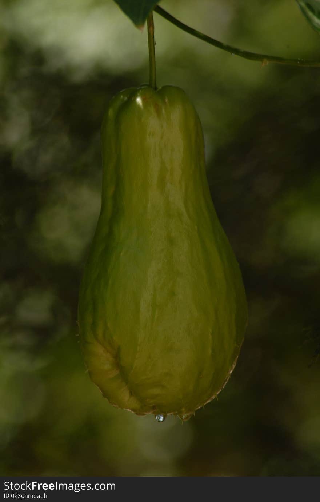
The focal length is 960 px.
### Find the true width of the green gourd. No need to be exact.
around 0.07 meters

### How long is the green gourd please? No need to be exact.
around 0.15 meters

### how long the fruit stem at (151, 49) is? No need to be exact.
around 0.03 meters

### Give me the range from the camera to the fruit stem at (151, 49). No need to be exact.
around 0.43 meters

